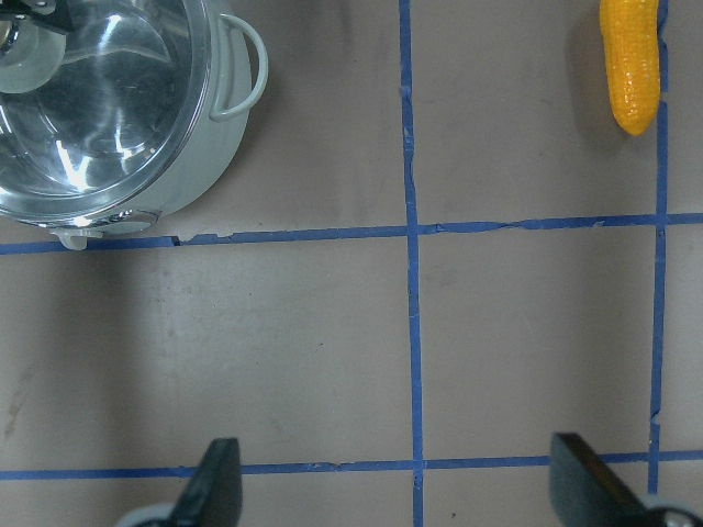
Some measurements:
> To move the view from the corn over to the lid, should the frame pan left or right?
left
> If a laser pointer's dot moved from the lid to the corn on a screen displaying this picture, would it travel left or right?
right
